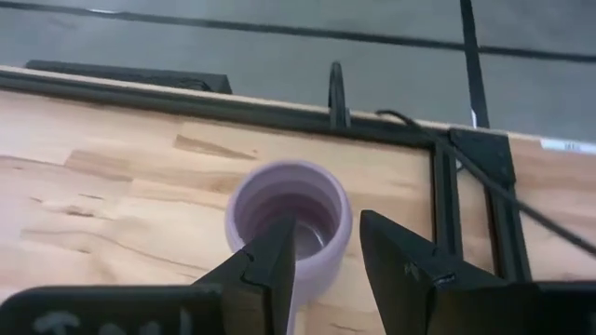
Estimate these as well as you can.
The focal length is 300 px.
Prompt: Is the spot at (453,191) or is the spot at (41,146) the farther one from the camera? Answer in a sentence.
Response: Of the spot at (453,191) and the spot at (41,146), the more distant from the viewpoint is the spot at (41,146).

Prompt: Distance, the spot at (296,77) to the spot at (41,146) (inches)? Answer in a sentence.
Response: The 3D distance between the spot at (296,77) and the spot at (41,146) comes to 53 inches.

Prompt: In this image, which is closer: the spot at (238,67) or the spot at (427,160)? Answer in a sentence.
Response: In the comparison between the spot at (238,67) and the spot at (427,160), the closer to the camera is the spot at (427,160).

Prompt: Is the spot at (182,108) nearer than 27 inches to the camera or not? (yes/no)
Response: yes

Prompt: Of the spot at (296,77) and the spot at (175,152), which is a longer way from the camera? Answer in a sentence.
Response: Looking at the spot at (296,77) and the spot at (175,152), the one further back is the spot at (296,77).

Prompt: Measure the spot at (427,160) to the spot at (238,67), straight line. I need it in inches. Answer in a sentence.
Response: The 3D distance between the spot at (427,160) and the spot at (238,67) comes to 60 inches.

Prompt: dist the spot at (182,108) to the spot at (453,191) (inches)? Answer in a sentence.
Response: The direct distance between the spot at (182,108) and the spot at (453,191) works out to 13 inches.

